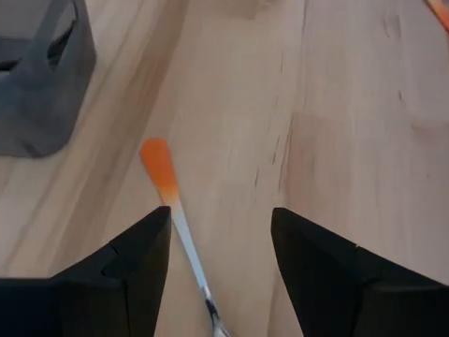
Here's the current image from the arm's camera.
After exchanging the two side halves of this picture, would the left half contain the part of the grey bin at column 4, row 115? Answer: no
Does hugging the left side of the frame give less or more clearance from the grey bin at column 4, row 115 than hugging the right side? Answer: less
